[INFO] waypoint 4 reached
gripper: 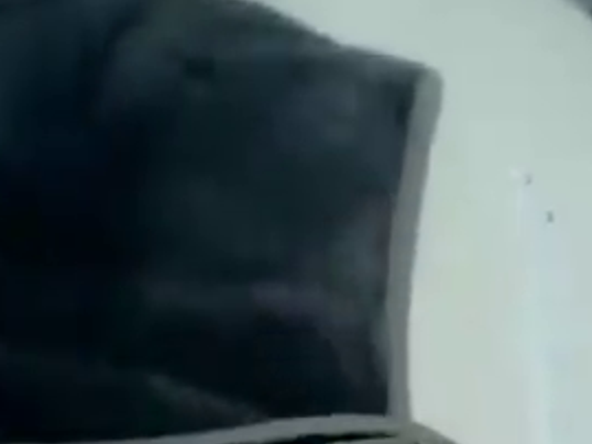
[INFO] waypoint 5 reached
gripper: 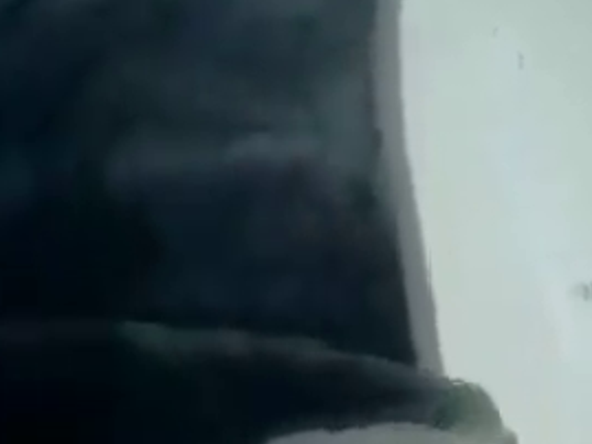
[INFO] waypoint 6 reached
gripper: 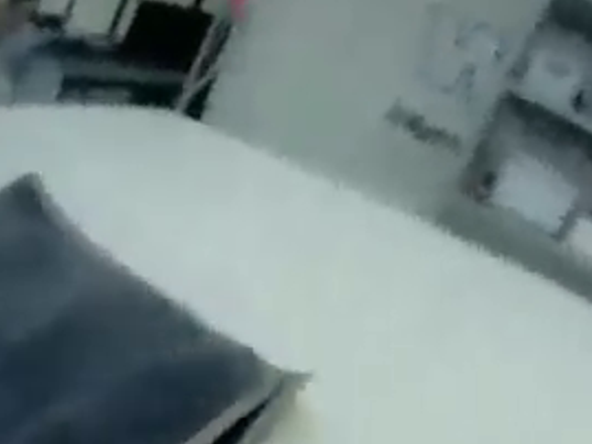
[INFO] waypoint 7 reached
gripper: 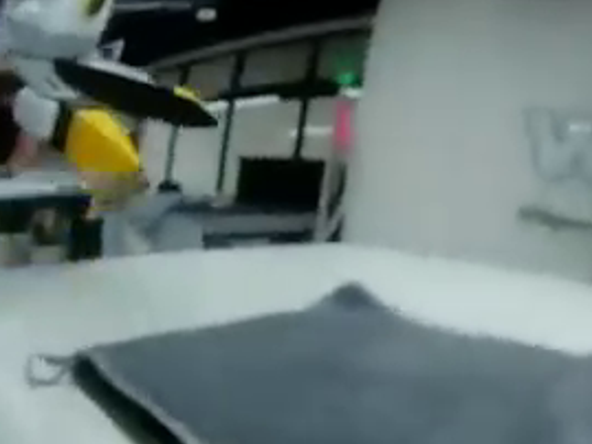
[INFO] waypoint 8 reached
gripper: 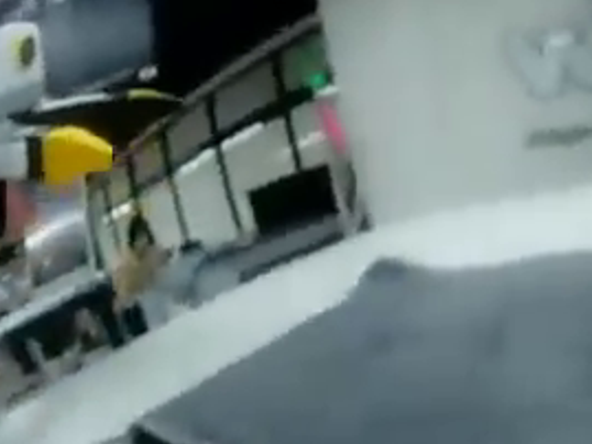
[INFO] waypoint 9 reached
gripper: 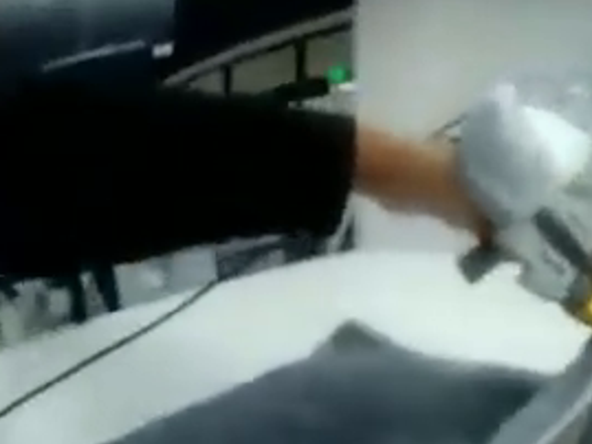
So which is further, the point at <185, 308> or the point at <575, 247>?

the point at <185, 308>

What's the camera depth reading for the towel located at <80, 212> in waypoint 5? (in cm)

The towel located at <80, 212> in waypoint 5 sits about 14.4 centimeters away.

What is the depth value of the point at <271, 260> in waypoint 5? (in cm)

Looks like 15.8 centimeters.

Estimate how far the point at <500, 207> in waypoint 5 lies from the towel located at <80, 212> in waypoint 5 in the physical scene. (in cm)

Close to 19.7 centimeters.

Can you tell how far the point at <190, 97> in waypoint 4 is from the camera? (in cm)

Somewhere near 24.1 centimeters.

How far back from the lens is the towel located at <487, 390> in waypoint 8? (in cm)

I'd estimate 19.4 centimeters.

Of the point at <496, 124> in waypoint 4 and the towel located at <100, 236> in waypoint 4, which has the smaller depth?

The towel located at <100, 236> in waypoint 4.

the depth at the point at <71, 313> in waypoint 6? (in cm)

I'd estimate 27.8 centimeters.

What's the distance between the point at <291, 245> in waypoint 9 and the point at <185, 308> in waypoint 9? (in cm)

Approximately 210.7 centimeters.

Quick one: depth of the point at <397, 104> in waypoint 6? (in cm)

I'd estimate 260.4 centimeters.

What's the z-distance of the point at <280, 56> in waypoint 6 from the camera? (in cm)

280.7 centimeters.

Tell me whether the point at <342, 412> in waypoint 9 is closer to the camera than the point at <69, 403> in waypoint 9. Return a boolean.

true

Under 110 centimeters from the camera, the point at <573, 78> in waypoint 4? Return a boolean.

true

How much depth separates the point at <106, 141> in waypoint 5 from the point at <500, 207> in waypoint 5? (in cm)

It's 6.8 centimeters deeper.

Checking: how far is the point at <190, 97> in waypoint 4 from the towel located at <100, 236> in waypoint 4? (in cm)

9.0 centimeters

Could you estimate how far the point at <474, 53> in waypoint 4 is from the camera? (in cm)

38.1 centimeters from the camera.

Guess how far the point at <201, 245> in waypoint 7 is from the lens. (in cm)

Roughly 248.4 centimeters from the viewpoint.

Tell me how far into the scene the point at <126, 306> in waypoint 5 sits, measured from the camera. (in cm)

Approximately 13.5 centimeters.

